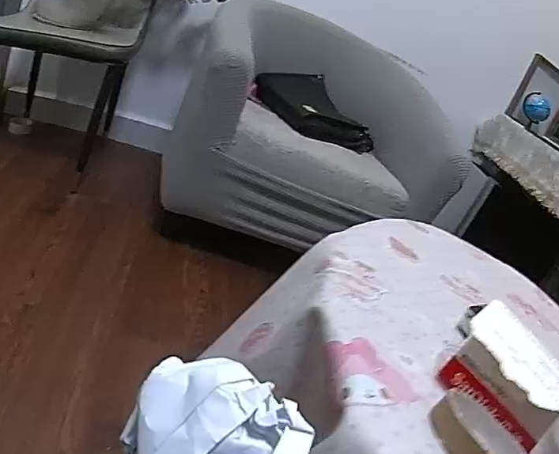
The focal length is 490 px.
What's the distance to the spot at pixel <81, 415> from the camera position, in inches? 27.3in
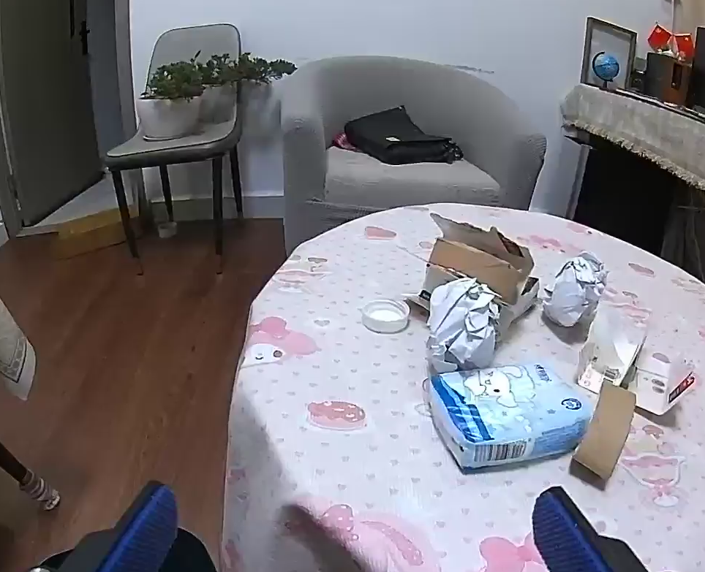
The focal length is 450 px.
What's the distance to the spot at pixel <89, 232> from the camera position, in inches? 62.3in
